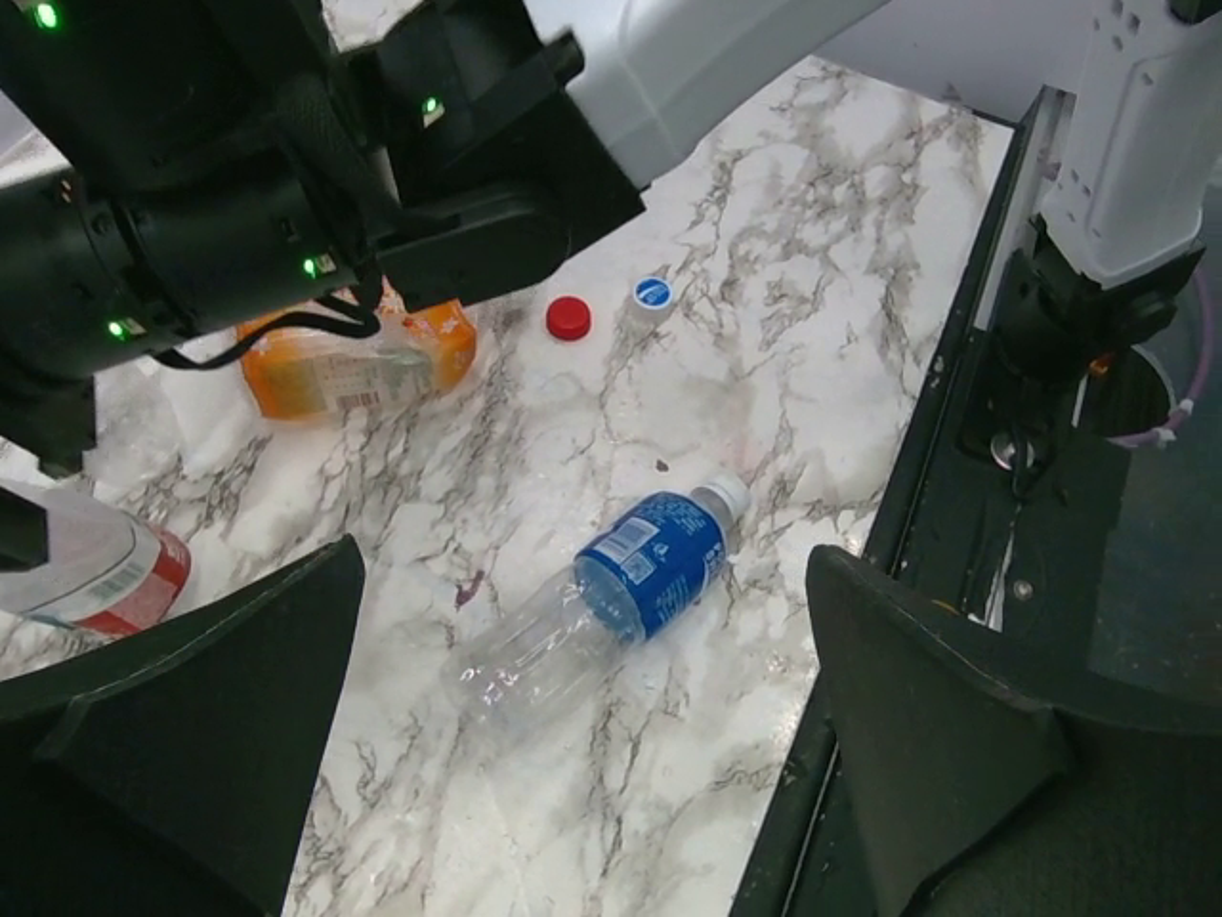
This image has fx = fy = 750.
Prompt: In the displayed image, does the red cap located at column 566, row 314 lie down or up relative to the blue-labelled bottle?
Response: up

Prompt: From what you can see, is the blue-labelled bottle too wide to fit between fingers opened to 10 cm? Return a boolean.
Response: false

